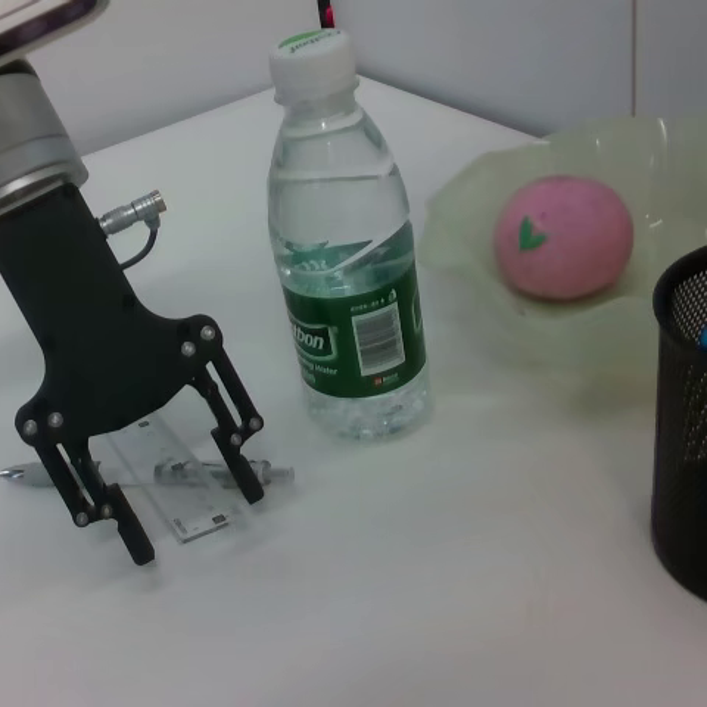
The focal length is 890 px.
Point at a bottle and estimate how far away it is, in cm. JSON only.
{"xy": [339, 205], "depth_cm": 35.3}
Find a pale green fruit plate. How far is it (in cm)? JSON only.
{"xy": [653, 161], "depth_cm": 50.3}
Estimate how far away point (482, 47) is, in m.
0.69
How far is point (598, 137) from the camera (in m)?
0.51
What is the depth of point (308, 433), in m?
0.43
